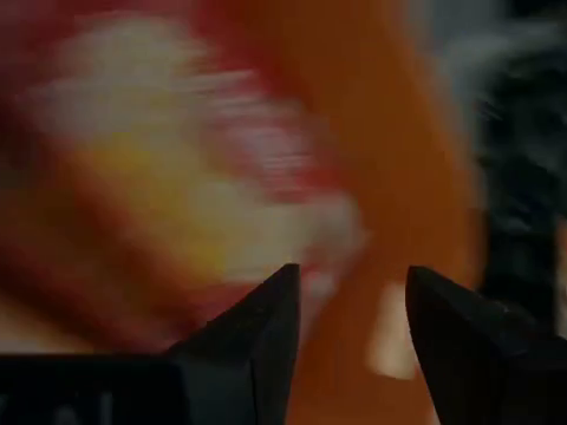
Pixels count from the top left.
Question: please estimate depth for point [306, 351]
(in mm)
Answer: It's about 236 millimeters away.

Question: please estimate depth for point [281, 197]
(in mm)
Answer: It's about 248 millimeters away.

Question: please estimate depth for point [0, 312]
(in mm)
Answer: It's about 156 millimeters away.

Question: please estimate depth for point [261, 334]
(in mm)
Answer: It's about 66 millimeters away.

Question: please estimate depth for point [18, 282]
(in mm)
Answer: It's about 157 millimeters away.

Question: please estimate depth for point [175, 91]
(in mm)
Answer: It's about 201 millimeters away.

